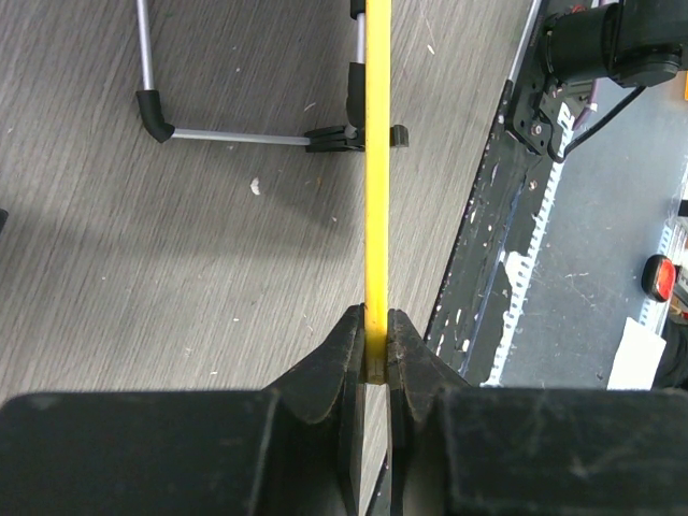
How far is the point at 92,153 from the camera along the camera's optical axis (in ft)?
0.78

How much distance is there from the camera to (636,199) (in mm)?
626

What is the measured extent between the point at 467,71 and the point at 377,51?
0.32m

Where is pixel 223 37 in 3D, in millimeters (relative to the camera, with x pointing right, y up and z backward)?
(-67, 124, -267)

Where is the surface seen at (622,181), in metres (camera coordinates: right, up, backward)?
(0.373, 0.103, -0.591)

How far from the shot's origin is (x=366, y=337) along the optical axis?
116 millimetres

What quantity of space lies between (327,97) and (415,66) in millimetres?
88

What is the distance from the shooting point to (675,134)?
0.69 metres

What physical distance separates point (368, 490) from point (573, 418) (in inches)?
15.67

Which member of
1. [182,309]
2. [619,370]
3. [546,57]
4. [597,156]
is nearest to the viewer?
[182,309]

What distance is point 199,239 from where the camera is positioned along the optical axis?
0.902 ft

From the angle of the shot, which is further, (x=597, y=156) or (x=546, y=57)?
(x=597, y=156)

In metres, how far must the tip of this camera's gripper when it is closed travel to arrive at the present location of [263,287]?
0.17

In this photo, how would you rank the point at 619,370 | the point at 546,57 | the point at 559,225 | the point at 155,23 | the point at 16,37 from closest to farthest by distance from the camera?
1. the point at 16,37
2. the point at 155,23
3. the point at 546,57
4. the point at 559,225
5. the point at 619,370

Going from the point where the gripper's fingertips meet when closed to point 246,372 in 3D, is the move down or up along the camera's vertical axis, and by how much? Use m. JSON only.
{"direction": "down", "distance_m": 0.055}

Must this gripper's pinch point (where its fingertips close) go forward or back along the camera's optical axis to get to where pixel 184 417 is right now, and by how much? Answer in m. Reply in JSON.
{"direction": "back", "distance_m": 0.116}

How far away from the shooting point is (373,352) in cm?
10.3

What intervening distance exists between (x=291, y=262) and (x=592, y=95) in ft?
1.38

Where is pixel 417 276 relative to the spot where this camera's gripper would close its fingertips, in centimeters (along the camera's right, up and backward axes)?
(5.3, 0.3, -23.7)

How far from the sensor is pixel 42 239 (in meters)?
0.23

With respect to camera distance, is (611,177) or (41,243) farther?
(611,177)

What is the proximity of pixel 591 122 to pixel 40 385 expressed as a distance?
22.30 inches

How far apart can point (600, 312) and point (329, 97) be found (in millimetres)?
491

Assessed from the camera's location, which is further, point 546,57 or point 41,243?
point 546,57

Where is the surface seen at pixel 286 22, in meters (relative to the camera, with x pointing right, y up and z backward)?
(-0.035, 0.144, -0.288)

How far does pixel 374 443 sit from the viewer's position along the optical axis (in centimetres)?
12.3

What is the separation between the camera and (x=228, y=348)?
29.5 cm
